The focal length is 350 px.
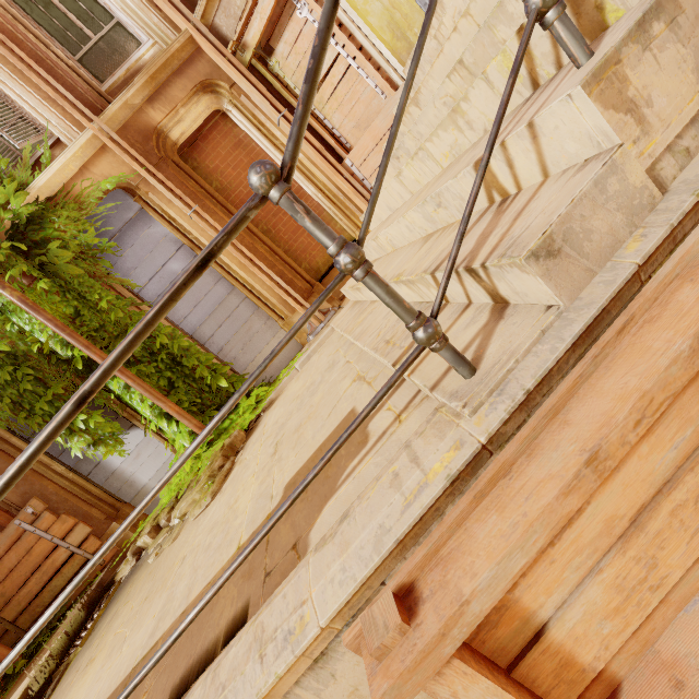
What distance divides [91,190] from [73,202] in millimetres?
321

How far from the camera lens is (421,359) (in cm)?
171

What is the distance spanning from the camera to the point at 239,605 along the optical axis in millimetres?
1761

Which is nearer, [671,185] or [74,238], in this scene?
[671,185]

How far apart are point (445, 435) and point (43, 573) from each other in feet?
25.5

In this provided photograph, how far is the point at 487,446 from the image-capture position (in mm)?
1096

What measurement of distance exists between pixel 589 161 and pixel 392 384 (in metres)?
1.01

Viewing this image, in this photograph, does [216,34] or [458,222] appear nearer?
[458,222]

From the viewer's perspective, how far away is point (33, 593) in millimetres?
5699

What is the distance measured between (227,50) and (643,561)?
7.60 meters

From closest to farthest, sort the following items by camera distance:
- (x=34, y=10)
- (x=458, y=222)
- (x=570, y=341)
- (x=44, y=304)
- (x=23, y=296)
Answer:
1. (x=570, y=341)
2. (x=458, y=222)
3. (x=23, y=296)
4. (x=44, y=304)
5. (x=34, y=10)

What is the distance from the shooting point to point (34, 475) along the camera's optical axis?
5652mm

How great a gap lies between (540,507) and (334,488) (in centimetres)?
118

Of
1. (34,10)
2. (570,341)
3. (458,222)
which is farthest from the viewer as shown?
(34,10)

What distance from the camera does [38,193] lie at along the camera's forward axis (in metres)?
5.29

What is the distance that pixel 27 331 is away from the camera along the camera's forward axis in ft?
17.2

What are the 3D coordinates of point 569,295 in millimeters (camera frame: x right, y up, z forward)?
(714, 175, 1134)

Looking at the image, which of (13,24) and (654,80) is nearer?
(654,80)

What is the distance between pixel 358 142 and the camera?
591 cm

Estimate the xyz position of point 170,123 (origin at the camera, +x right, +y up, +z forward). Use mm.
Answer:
(-2954, 3731, 5781)

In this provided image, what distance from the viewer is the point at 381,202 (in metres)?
4.03

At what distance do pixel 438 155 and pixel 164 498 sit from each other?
597cm

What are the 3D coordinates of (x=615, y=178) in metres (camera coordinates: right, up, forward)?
(0.84, 0.54, 1.10)
